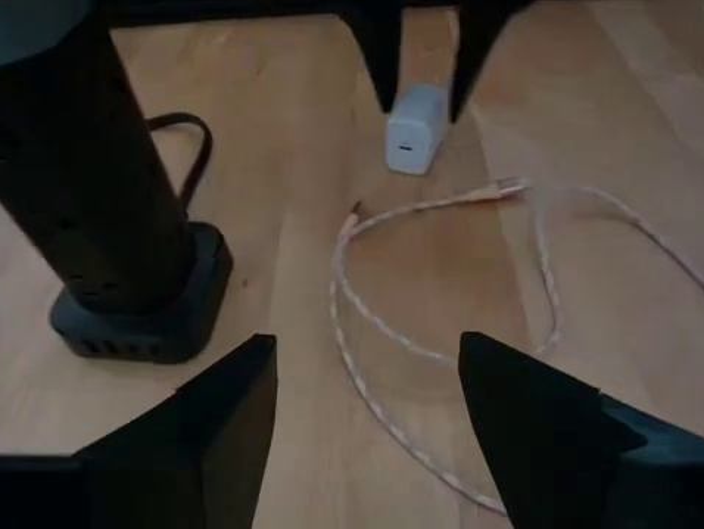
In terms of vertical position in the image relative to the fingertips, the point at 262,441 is further down.
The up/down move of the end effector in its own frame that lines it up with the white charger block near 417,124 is 0.038 metres up.
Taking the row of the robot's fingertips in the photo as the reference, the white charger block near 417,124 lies above it.
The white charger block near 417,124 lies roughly 0.219 metres from the fingertips.
